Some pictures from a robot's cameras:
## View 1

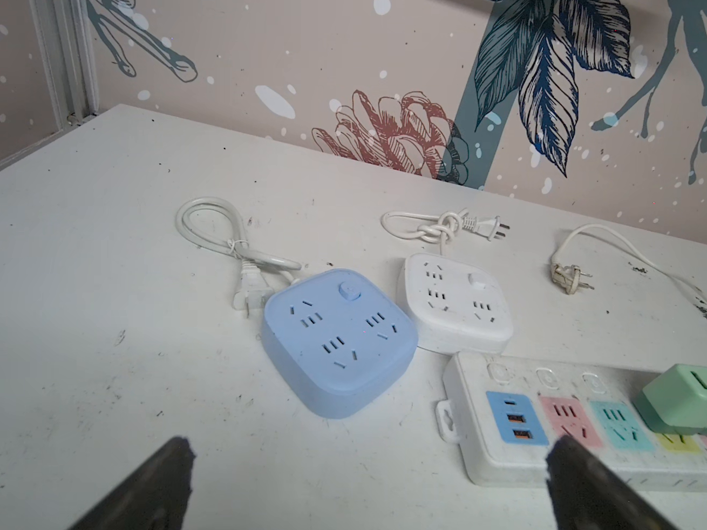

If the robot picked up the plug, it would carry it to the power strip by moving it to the right in the frame.
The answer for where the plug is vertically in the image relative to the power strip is up.
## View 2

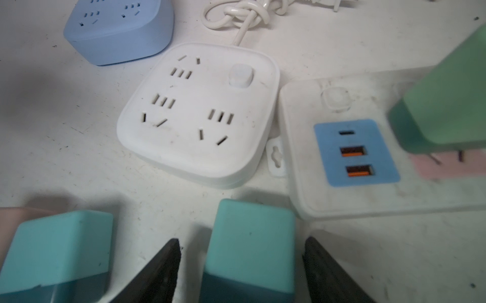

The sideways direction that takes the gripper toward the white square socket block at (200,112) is left.
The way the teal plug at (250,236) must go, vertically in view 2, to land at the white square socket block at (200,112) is up.
